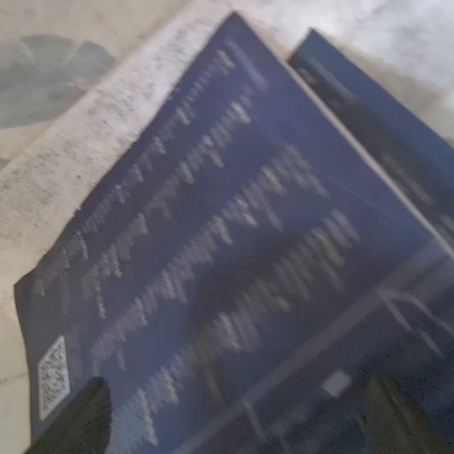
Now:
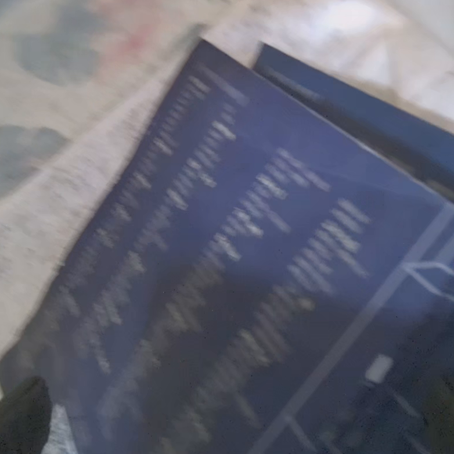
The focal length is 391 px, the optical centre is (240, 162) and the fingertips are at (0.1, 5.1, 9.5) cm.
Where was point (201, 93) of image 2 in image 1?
[226, 68]
